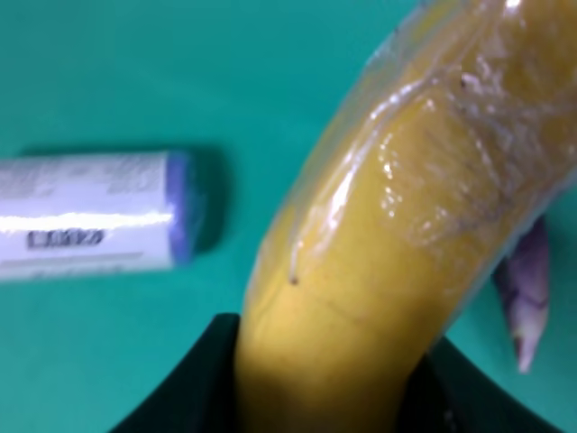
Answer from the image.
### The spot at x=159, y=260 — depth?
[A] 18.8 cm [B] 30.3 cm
[B] 30.3 cm

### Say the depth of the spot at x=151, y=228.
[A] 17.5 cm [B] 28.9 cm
[B] 28.9 cm

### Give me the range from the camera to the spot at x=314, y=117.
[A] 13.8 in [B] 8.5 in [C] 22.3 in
[A] 13.8 in

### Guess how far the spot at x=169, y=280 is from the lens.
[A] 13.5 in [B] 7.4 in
[A] 13.5 in

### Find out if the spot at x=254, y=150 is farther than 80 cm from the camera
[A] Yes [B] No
[B] No

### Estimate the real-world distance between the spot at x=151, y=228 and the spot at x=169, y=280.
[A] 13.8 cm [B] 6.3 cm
[B] 6.3 cm

